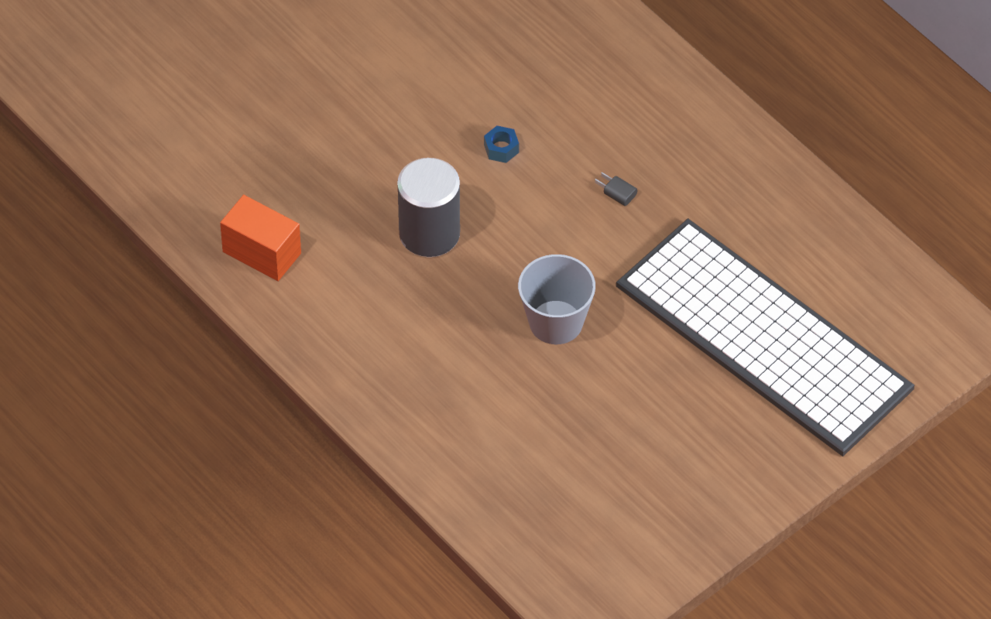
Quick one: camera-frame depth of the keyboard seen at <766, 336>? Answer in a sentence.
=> The keyboard seen at <766, 336> is at a depth of 5.17m.
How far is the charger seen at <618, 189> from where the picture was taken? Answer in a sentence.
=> From the viewpoint of this photo, the charger seen at <618, 189> is 5.30m away.
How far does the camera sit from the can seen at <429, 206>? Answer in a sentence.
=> The distance between the lens and the can seen at <429, 206> is 5.17m.
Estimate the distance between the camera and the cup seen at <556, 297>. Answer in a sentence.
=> The cup seen at <556, 297> is at a depth of 5.22m.
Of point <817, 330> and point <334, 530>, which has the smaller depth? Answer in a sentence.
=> In the comparison between point <817, 330> and point <334, 530>, the closer to the camera is point <817, 330>.
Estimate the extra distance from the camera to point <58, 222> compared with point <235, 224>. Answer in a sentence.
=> Measured from the camera, point <58, 222> sits behind point <235, 224> by 1.08m.
